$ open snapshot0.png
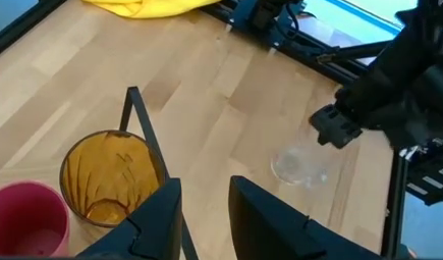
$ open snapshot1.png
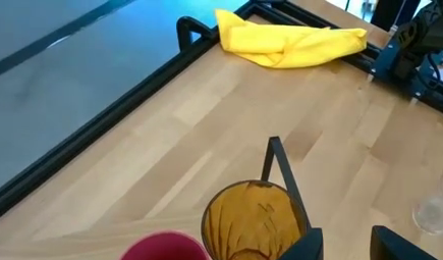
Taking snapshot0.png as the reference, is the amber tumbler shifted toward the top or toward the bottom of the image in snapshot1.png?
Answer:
toward the bottom
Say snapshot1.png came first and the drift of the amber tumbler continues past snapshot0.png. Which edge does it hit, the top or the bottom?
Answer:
the top
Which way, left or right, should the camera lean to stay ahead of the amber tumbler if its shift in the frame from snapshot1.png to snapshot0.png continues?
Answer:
left
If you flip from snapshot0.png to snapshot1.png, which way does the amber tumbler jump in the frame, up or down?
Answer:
down
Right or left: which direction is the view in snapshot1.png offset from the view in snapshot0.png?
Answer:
left
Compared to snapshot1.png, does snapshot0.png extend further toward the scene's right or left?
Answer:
right
